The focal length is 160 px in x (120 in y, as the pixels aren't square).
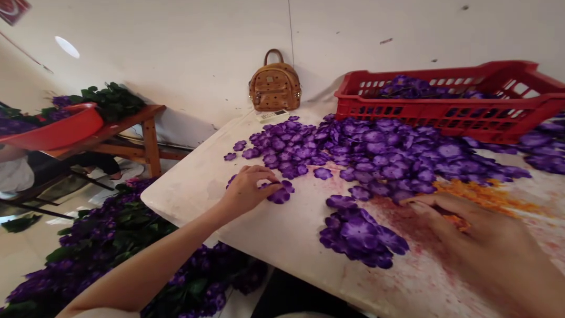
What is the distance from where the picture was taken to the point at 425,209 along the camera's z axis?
229 mm

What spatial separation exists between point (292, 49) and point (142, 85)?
1078 millimetres

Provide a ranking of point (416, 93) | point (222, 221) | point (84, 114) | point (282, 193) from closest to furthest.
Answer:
point (222, 221) < point (282, 193) < point (416, 93) < point (84, 114)

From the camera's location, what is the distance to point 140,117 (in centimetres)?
97.6

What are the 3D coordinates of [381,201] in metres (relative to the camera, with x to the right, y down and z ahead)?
(0.177, 0.101, 0.336)

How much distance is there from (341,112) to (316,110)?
0.197 m

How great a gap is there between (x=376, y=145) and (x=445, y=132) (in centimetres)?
16.4

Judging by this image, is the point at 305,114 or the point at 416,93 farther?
the point at 305,114

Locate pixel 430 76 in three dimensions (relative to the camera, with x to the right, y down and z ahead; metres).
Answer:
(0.416, -0.313, 0.503)

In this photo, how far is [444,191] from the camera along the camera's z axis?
1.108 ft

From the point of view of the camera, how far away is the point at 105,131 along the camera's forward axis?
825 millimetres

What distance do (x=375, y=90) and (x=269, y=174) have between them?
53.7 cm

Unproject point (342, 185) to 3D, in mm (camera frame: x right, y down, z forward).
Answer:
(122, 70, 370)

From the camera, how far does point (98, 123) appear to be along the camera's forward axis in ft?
2.768

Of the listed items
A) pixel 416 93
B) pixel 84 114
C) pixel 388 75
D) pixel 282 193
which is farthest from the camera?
pixel 84 114

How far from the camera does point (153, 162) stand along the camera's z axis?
1.188 meters

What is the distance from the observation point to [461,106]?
36.7cm

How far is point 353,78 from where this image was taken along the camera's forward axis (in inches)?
20.98

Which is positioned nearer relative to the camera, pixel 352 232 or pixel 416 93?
pixel 352 232

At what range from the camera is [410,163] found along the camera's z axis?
35.9 centimetres

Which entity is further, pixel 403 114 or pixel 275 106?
pixel 275 106

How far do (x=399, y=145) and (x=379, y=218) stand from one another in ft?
0.651

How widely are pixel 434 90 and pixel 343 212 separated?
443 millimetres
